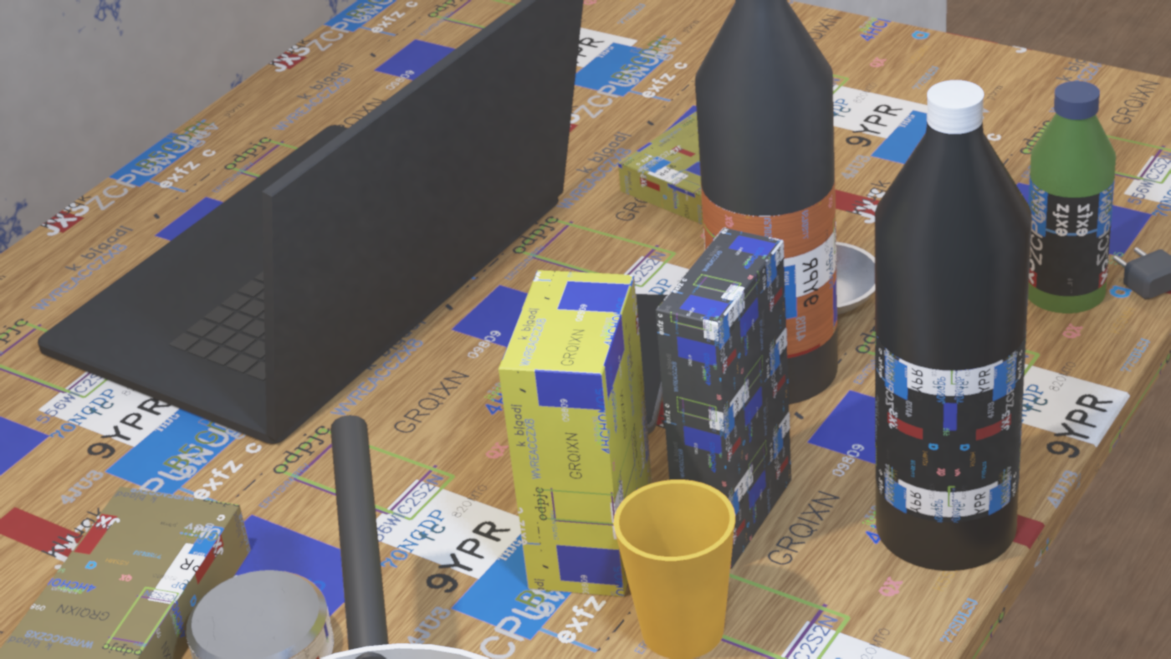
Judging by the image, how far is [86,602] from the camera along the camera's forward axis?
1.265m

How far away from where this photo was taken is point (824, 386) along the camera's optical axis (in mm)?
1435

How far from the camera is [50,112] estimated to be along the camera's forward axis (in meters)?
1.676

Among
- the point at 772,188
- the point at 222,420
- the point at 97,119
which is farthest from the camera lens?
the point at 97,119

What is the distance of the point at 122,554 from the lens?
1298 mm

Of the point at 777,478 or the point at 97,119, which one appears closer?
the point at 777,478

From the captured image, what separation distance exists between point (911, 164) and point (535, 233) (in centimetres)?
51.8

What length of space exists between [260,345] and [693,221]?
351mm

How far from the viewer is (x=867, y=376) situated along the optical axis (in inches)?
56.91

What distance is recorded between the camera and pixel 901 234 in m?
1.159

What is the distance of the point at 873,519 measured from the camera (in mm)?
1326

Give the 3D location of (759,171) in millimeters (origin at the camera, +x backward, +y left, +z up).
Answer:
(-1318, -110, 100)

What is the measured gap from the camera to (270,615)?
4.101ft

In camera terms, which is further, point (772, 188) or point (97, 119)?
point (97, 119)

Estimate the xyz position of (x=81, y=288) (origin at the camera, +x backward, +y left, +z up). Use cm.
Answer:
(-161.9, 39.1, 3.2)

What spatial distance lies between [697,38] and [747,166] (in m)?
0.565

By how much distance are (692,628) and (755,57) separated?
35.2 centimetres
